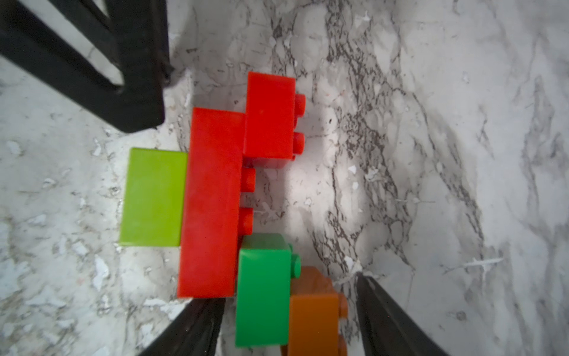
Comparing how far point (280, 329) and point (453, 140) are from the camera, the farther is point (453, 140).
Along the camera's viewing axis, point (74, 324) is 8.8 cm out.
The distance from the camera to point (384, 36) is 12.6 cm.
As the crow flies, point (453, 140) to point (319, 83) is 9.4 cm.
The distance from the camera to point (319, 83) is 11.6 cm.
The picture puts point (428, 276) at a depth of 11.8 cm.
